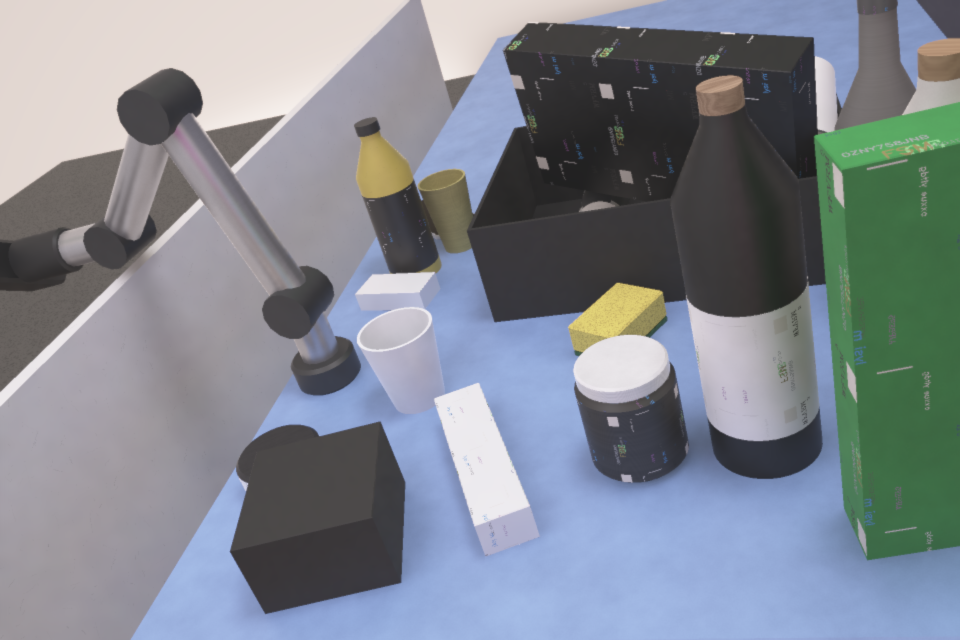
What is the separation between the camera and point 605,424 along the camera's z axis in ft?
2.335

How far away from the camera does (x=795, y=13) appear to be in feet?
5.600

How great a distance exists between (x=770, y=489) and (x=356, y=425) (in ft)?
1.384

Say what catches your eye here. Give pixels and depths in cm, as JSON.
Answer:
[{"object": "block", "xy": [397, 291], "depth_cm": 110.1}]

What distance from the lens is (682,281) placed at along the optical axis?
947 mm

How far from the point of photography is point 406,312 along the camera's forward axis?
92.3cm

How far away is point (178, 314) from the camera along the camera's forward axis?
1124 mm

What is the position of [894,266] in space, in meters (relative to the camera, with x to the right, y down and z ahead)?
(0.232, -0.030, 0.499)

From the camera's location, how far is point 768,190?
0.591 metres

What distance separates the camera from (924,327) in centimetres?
51.9

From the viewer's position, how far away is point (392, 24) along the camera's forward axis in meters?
1.963

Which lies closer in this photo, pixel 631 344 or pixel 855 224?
pixel 855 224

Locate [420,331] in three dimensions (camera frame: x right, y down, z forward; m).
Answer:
(-0.062, 0.012, 0.927)

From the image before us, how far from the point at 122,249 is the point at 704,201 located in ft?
2.295

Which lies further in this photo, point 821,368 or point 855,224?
point 821,368

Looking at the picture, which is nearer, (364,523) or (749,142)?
(749,142)

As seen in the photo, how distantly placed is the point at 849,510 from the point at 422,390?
417mm

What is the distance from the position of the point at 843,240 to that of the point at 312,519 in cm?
43.7
